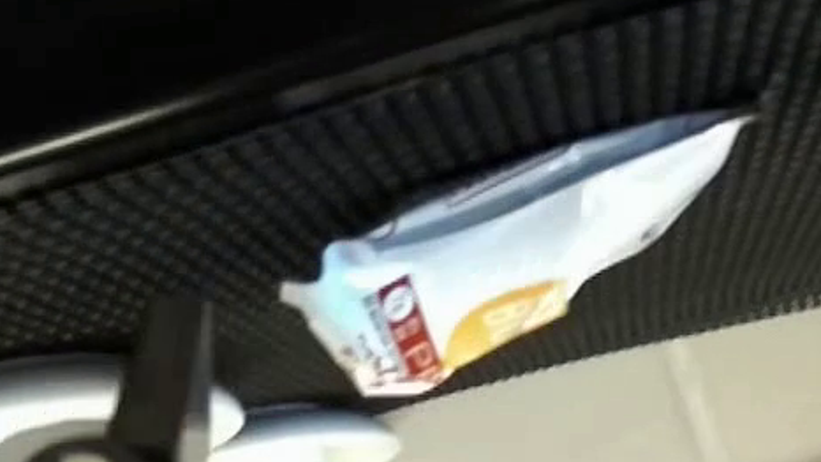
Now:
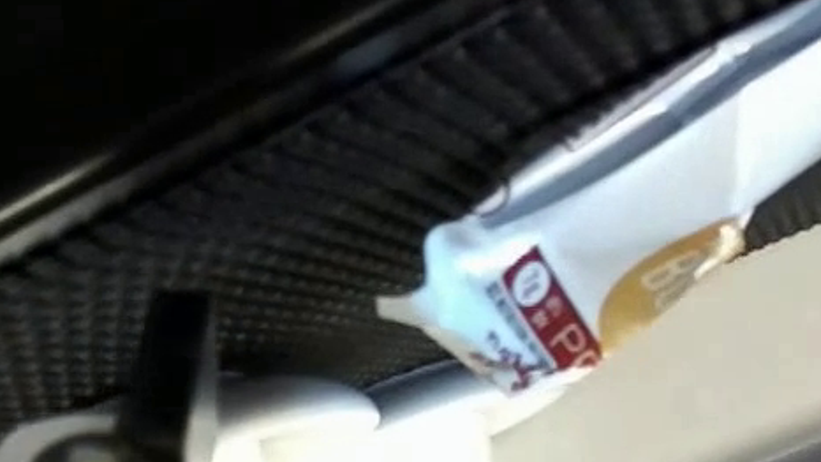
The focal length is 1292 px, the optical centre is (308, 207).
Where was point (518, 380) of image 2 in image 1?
[376, 379]
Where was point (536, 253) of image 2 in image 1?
[407, 279]
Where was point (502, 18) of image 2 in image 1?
[415, 85]
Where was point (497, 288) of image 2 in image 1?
[372, 300]
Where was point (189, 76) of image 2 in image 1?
[177, 81]
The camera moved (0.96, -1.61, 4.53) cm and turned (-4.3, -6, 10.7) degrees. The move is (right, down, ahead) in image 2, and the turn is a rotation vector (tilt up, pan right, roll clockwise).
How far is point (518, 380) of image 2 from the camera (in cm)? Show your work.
Same point in image 1: (376, 379)
Lens distortion: small
With the camera's turn undone = (376, 379) rotated by (4.3, 6, -10.7) degrees = (533, 255)
Shift in y = 255 - 380 = -125 px
Pixels from centre = 255 - 207 = 48 px
Depth = (focal length × move down - pixels from centre × move ahead) / shift = (1292 × (-1.61) - 48 × 4.53) / (-125) = (-2080.12 - 217.44) / (-125) = -2297.56 / (-125) = 18.4 cm
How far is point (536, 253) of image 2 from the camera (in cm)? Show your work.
Same point in image 1: (407, 279)
Lens distortion: small
With the camera's turn undone = (407, 279) rotated by (4.3, 6, -10.7) degrees = (547, 150)
Shift in y = 150 - 253 = -103 px
Pixels from centre = 150 - 207 = -57 px
Depth = (focal length × move down - pixels from centre × move ahead) / shift = (1292 × (-1.61) - (-57) × 4.53) / (-103) = (-2080.12 - (-258.21)) / (-103) = -1821.91 / (-103) = 17.7 cm
